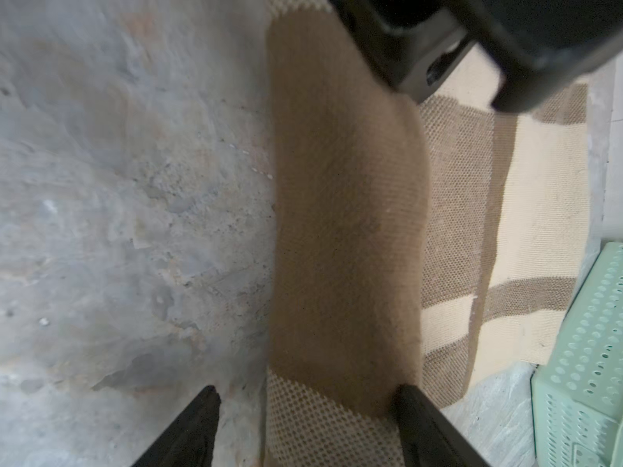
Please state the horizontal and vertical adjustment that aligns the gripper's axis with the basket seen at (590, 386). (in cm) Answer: 32.7 centimeters to the right; 19.4 centimeters down
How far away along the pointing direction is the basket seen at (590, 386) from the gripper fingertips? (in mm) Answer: Around 144 millimeters
